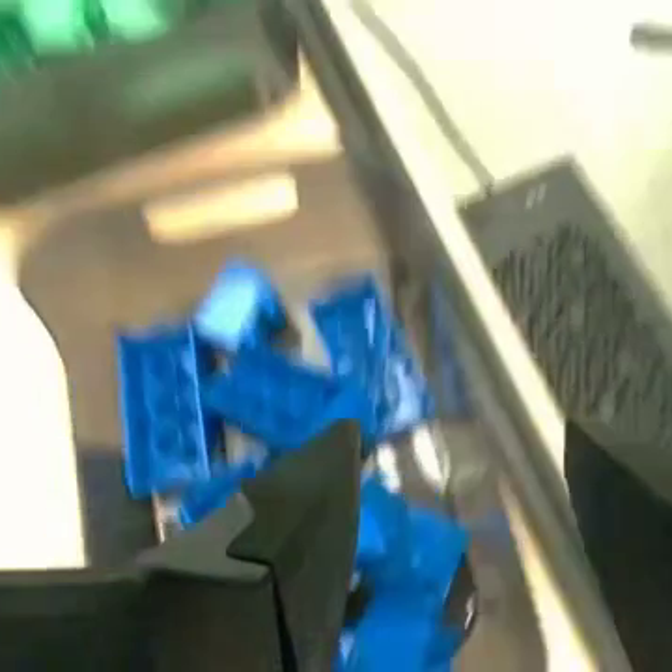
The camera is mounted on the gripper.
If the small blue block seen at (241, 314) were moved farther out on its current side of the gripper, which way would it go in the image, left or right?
left
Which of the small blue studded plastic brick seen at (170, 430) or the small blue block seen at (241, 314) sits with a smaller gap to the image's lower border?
the small blue studded plastic brick
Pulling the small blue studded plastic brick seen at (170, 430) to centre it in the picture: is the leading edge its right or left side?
right
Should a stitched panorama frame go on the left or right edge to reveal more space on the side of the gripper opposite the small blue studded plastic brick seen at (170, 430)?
right
